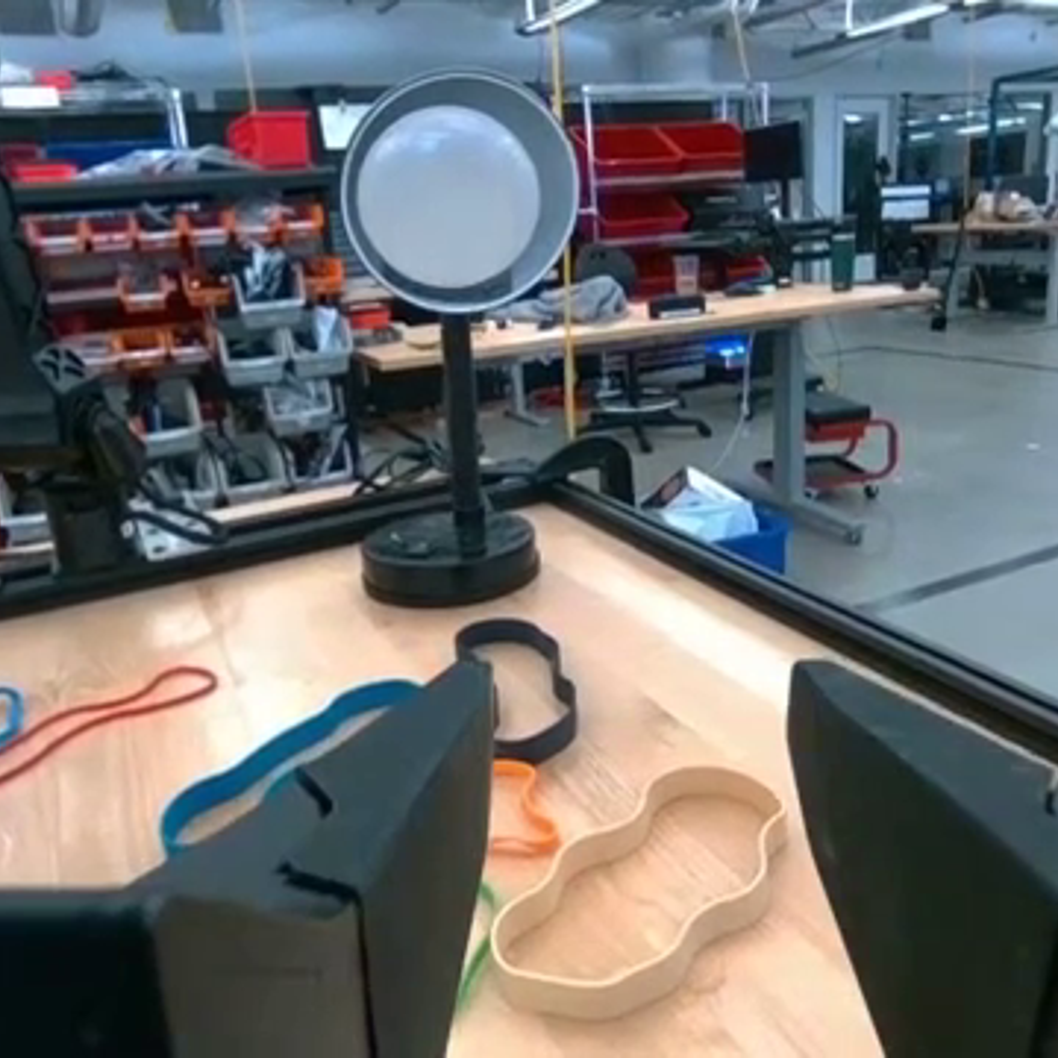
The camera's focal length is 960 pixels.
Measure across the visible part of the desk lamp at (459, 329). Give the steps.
True span ≈ 31.6 cm
Edge pixels: (459, 72), (459, 603)
Apparent span = 603 - 72 = 531 px
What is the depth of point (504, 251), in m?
0.509
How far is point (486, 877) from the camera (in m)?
0.371
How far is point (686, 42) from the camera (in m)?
5.101
